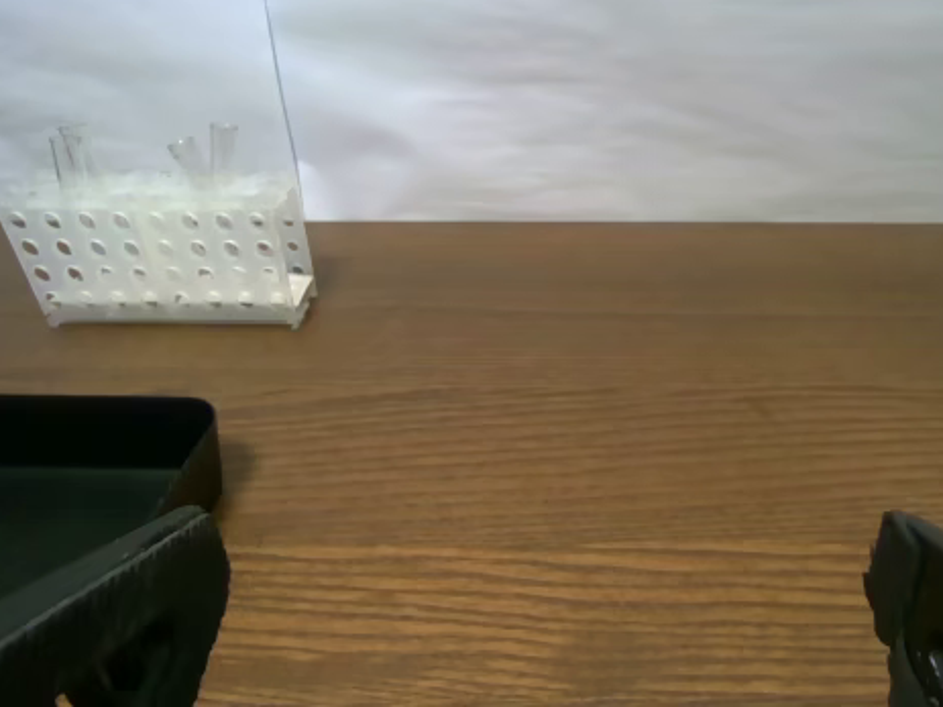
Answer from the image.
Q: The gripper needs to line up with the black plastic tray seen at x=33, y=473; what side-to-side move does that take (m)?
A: 0.27 m left.
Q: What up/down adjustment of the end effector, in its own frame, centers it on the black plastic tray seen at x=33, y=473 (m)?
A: 0.14 m down.
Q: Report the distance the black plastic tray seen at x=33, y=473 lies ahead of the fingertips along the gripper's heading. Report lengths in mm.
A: 189 mm forward.
